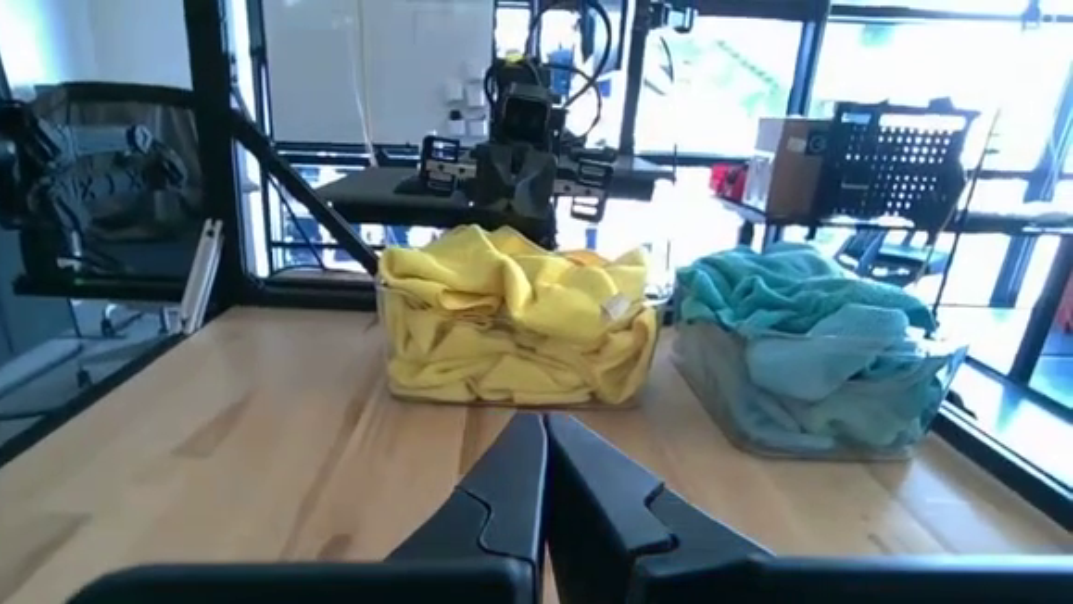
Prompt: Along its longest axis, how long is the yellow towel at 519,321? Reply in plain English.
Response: Roughly 24 centimeters at its longest.

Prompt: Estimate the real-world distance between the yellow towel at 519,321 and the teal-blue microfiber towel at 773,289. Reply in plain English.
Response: I get 23 centimeters.

